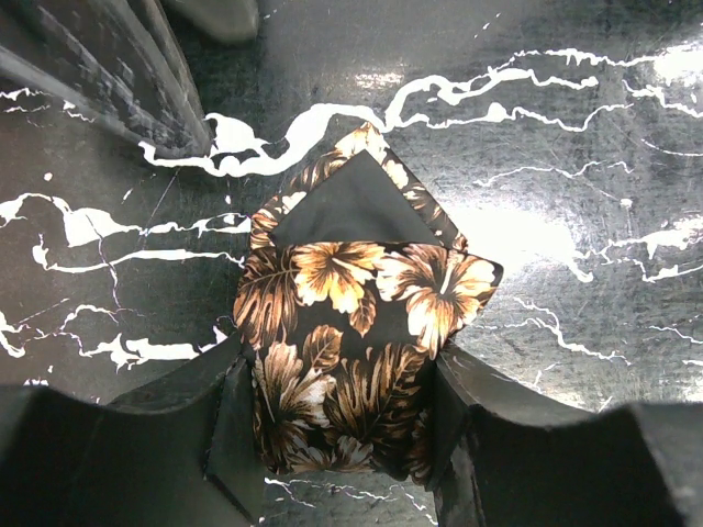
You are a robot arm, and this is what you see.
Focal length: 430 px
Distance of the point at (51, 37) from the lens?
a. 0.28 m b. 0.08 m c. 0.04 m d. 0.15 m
b
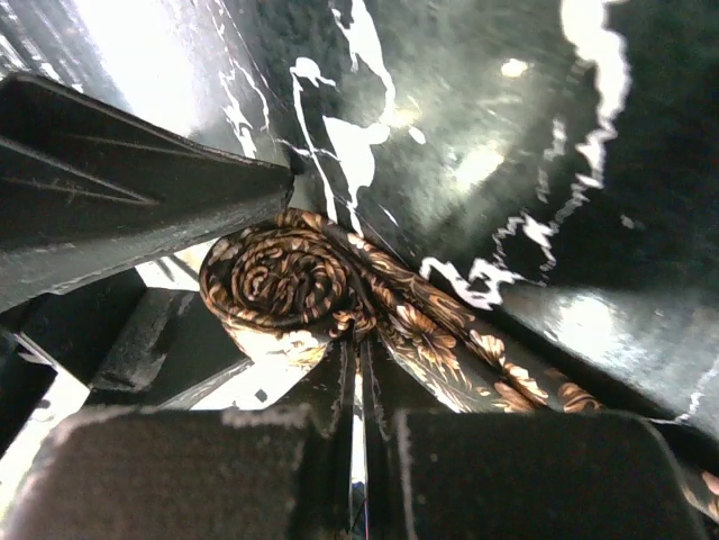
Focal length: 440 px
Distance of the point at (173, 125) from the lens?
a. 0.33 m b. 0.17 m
b
